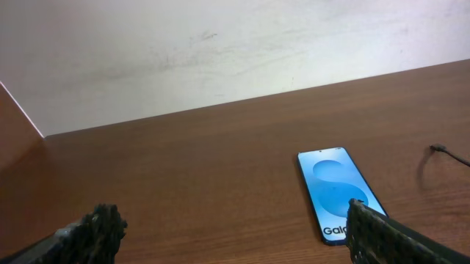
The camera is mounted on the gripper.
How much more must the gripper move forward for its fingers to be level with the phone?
Along the gripper's pointing direction, the phone lies ahead of the fingertips by 7.4 inches.

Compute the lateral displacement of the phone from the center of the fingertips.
The arm's lateral step to align the jaws with the phone is 5.3 inches right.

